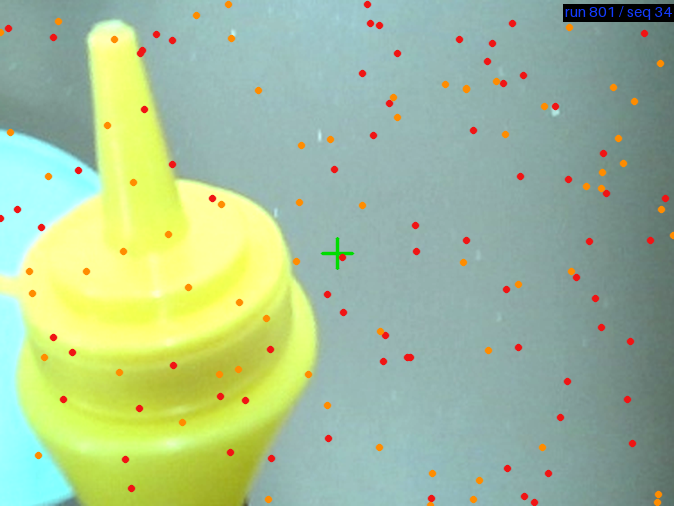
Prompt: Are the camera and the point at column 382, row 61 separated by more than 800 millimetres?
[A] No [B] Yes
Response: [A]

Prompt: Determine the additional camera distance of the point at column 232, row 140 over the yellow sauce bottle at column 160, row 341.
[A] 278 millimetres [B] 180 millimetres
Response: [A]

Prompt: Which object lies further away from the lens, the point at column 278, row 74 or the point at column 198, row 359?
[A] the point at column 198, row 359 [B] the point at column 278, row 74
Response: [B]

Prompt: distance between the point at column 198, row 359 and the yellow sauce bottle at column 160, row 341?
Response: 5 millimetres.

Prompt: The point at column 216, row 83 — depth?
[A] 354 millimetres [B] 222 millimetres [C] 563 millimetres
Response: [A]

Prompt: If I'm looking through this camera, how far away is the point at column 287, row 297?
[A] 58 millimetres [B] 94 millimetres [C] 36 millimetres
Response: [B]

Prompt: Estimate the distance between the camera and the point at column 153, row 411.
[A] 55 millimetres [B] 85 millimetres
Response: [B]

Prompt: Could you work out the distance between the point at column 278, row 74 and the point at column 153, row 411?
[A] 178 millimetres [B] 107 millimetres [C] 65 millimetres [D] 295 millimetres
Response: [D]

